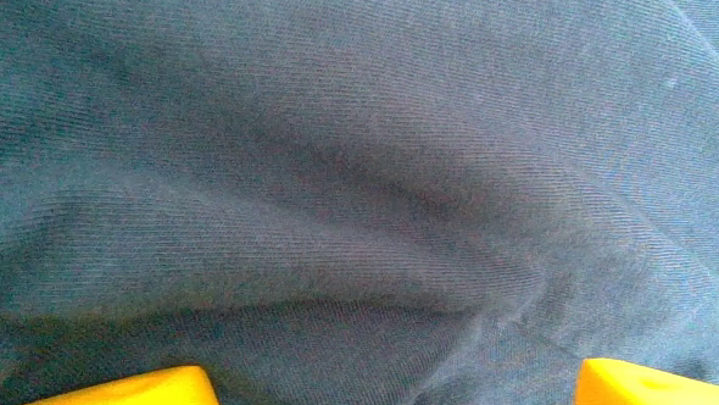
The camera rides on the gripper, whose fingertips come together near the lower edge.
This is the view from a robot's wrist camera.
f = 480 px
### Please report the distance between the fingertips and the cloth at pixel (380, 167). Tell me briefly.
Around 43 millimeters, I'd say.

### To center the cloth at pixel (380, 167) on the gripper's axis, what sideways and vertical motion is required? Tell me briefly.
It's 1 millimeter left and 38 millimeters up.

